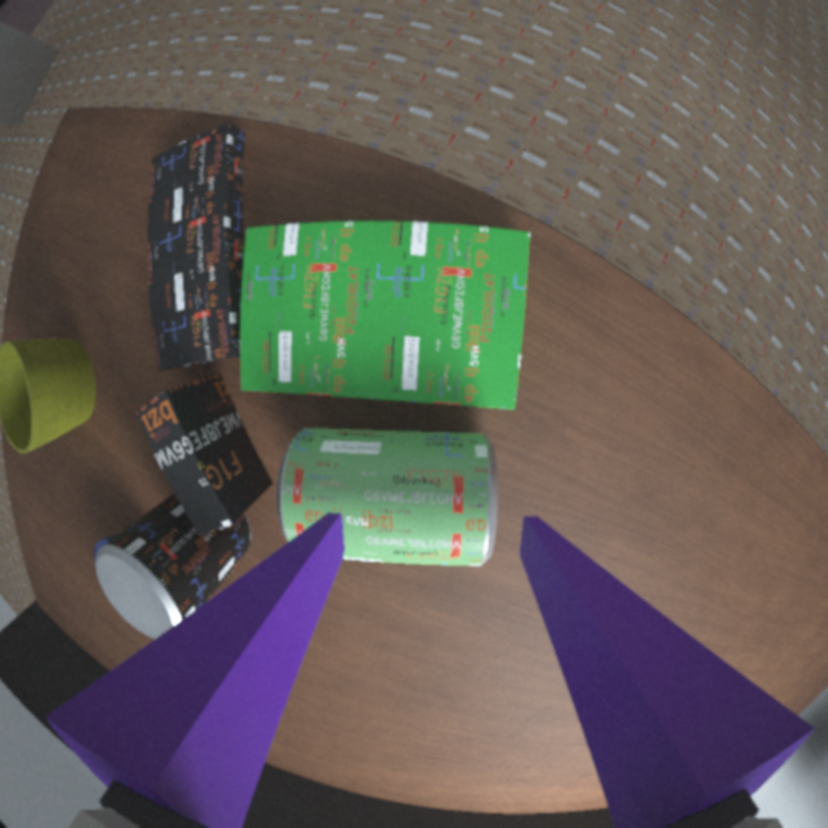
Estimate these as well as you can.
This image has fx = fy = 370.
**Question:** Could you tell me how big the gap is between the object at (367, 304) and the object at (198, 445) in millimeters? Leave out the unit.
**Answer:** 29

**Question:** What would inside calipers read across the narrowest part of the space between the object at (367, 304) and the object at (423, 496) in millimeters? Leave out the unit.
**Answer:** 15

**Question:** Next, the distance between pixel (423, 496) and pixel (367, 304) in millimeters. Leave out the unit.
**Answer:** 101

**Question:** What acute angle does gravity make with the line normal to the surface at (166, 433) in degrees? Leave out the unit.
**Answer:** 0

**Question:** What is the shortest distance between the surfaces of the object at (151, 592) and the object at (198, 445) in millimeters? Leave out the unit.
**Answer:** 5

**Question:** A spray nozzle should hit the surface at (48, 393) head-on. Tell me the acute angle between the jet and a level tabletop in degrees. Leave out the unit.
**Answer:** 3

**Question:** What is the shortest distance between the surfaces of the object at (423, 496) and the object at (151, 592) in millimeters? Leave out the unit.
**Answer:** 65

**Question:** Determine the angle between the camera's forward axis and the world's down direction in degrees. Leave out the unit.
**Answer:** 15

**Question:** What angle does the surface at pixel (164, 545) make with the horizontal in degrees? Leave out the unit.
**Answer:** 90

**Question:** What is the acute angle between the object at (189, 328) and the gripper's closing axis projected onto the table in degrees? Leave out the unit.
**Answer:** 84

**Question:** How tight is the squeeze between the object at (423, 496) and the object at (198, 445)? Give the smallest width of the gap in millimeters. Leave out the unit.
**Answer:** 37

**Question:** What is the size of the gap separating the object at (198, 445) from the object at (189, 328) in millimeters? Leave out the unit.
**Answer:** 10

